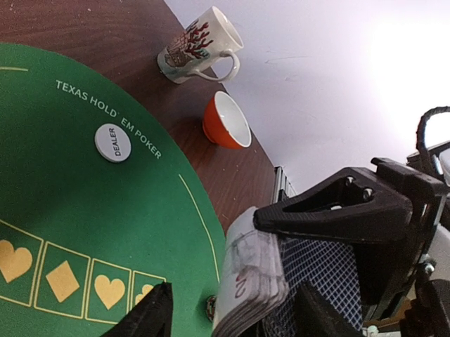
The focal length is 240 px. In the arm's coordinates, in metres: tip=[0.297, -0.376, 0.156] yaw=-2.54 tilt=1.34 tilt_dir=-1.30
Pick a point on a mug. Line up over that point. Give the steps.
Mug: pixel (211, 38)
Spot straight below the gripper: (95, 304)
Gap right in the image ≈ -0.024 m (measured parallel to the ground, though from here the point appears right of the landing spot)
Gap up in the image ≈ 0.357 m
Image right, in the arm's axes = (cos(yaw), sin(yaw)) = (cos(-2.54), sin(-2.54)) = (-0.824, -0.566)
Image up, in the arm's axes = (-sin(yaw), cos(yaw)) = (0.566, -0.824)
Move = gap right * image right + gap up * image up = -0.024 * (-0.824, -0.566) + 0.357 * (0.566, -0.824) = (0.222, -0.281) m
New position = tip + move = (0.297, -0.376) + (0.222, -0.281) = (0.519, -0.657) m
Distance to move = sqrt(0.222^2 + (-0.281)^2) = 0.358 m
Lined up to begin with (within 0.02 m)? 0.358 >= 0.02, so no
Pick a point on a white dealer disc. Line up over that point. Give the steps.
White dealer disc: pixel (113, 143)
Spot straight below the gripper: (95, 304)
Gap right in the image ≈ -0.040 m (measured parallel to the ground, though from here the point appears right of the landing spot)
Gap up in the image ≈ 0.161 m
Image right, in the arm's axes = (cos(yaw), sin(yaw)) = (cos(-2.54), sin(-2.54)) = (-0.824, -0.566)
Image up, in the arm's axes = (-sin(yaw), cos(yaw)) = (0.566, -0.824)
Move = gap right * image right + gap up * image up = -0.040 * (-0.824, -0.566) + 0.161 * (0.566, -0.824) = (0.124, -0.110) m
New position = tip + move = (0.297, -0.376) + (0.124, -0.110) = (0.421, -0.486) m
Distance to move = sqrt(0.124^2 + (-0.110)^2) = 0.166 m
Lined up to begin with (within 0.02 m)? 0.166 >= 0.02, so no
